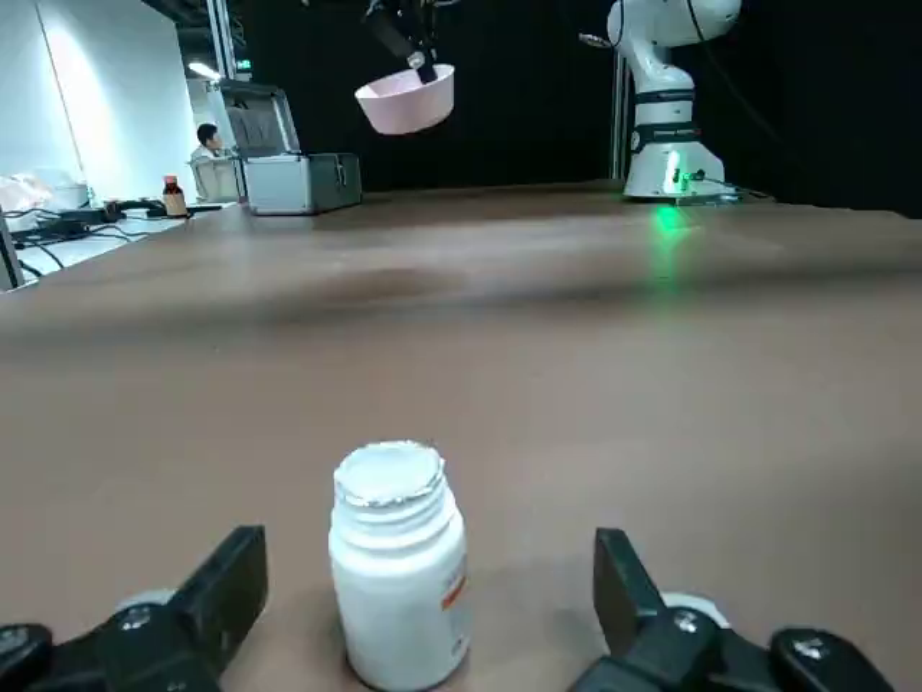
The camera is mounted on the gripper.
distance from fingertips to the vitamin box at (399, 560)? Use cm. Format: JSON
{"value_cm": 2.9}
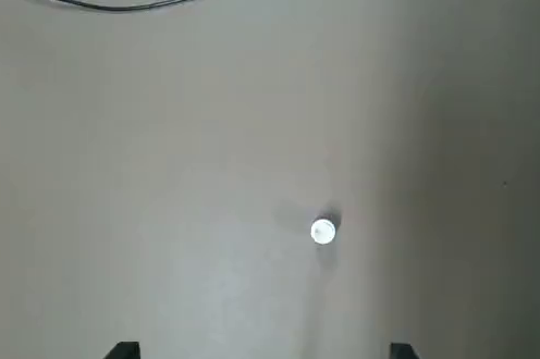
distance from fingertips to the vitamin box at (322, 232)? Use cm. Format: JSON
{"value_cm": 42.0}
